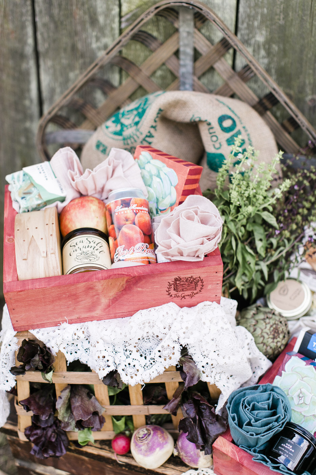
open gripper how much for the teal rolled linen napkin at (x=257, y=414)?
Close to 9.8 centimeters.

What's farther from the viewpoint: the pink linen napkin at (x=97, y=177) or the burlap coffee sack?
I'd go with the burlap coffee sack.

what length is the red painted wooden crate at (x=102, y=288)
I'd put the red painted wooden crate at (x=102, y=288) at 30.5 centimeters.

